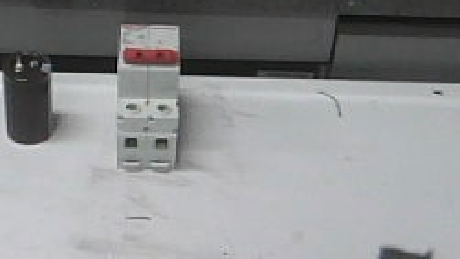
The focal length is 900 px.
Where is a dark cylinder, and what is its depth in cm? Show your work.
Pixel: (26, 70)
Endpoints: (26, 54), (26, 144)
Size in pixels = 144 − 54 = 90 px
Physical size ≈ 5.7 cm
Depth = focal length × physical size / size in pixels = 900 × 5.7 / 90 = 57.0 cm
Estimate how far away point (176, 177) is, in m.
0.536
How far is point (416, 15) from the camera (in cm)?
57.0
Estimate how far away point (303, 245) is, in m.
0.495
